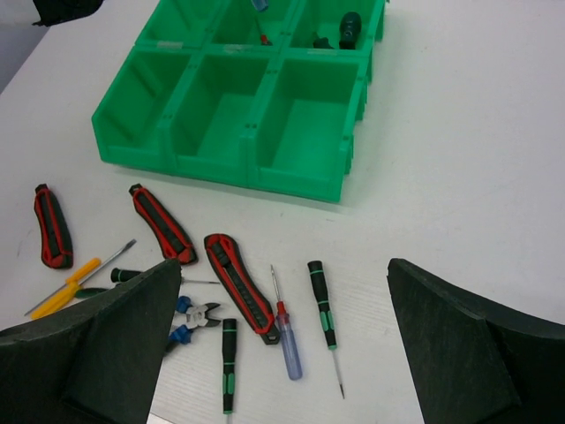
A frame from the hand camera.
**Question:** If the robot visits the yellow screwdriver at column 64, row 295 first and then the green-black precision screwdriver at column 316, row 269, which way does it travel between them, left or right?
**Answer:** Right

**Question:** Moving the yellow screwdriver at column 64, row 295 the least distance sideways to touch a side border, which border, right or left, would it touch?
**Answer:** Left

